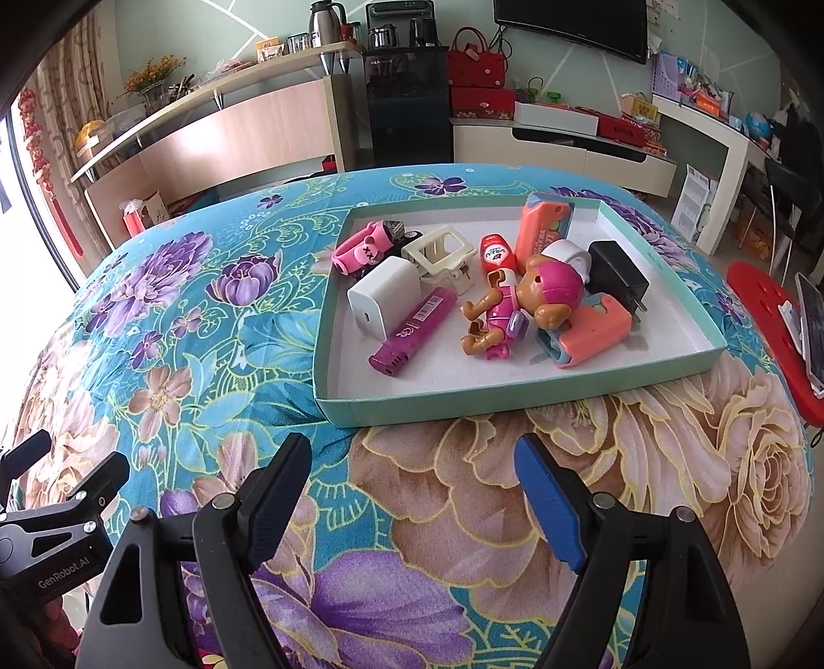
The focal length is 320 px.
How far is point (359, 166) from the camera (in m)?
1.242
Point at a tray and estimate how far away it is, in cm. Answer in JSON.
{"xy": [676, 340], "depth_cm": 18.9}
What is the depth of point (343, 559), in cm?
12.8
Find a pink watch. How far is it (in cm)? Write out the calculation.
Location: (364, 249)
Edges: (338, 269), (388, 232)
Span in pixels = √((388 - 338)² + (269 - 232)²) = 62 px
True span ≈ 4.4 cm
Depth = focal length × true span / span in pixels = 320 × 4.4 / 62 = 22.7 cm
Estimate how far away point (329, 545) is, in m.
0.132
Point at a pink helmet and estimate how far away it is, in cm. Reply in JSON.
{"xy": [562, 284], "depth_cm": 16.0}
